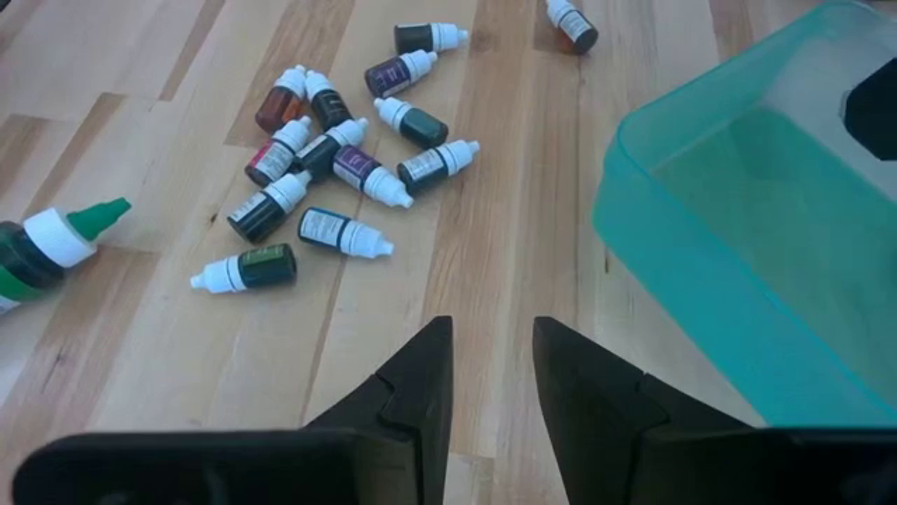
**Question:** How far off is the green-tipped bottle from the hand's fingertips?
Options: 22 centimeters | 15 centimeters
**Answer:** 22 centimeters

